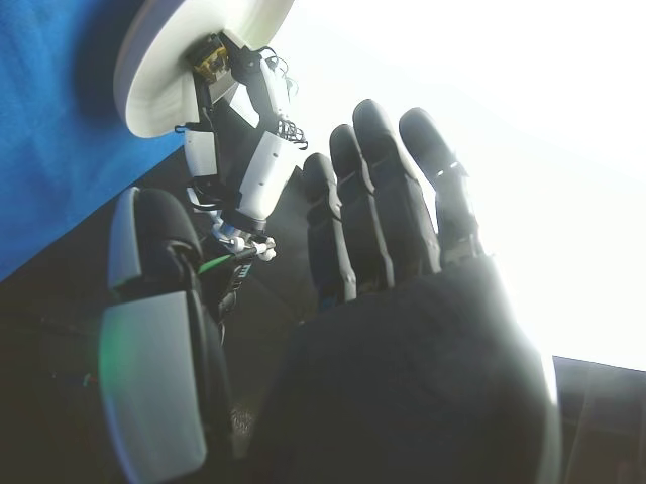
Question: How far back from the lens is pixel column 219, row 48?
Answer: approx. 29.9cm

